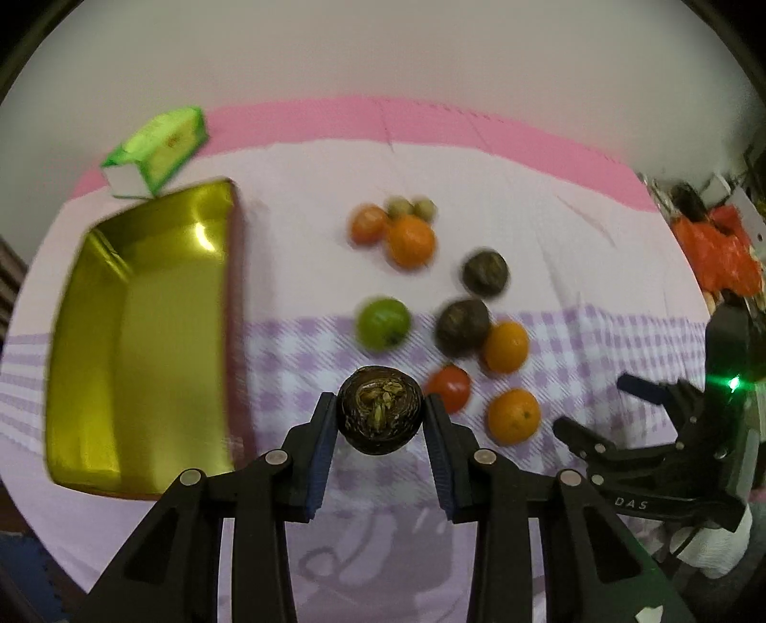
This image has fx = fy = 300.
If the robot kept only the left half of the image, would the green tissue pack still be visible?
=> Yes
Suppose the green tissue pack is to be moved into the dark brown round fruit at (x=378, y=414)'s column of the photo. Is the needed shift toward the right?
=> Yes
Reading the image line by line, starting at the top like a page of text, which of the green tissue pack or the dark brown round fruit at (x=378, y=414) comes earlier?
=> The green tissue pack
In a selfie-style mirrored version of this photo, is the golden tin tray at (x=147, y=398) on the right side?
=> Yes
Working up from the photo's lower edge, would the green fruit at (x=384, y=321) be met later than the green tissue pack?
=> No
